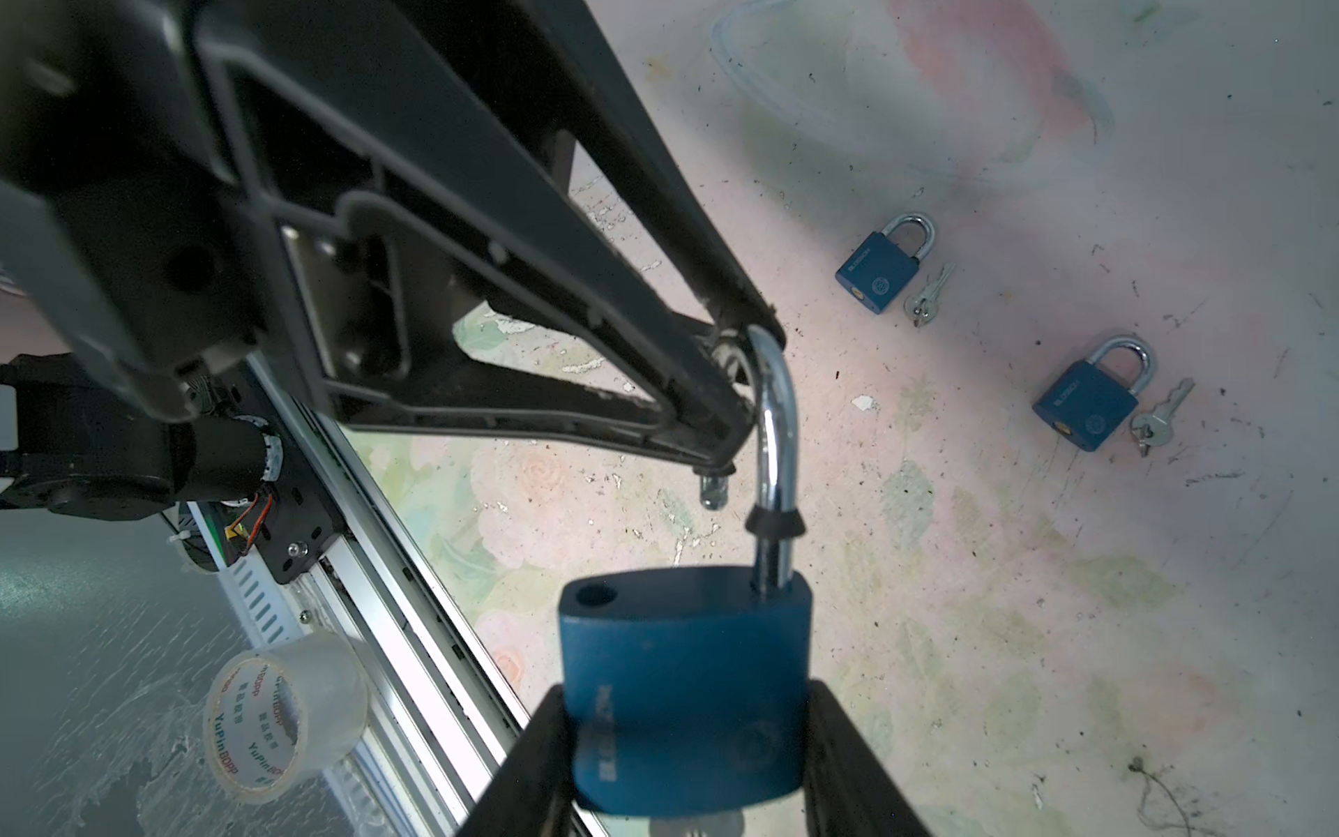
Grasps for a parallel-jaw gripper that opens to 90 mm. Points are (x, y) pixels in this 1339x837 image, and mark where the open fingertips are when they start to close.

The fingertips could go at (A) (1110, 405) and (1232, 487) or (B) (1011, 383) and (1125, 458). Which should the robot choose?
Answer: B

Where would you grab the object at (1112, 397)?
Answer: [[1052, 354], [1143, 423]]

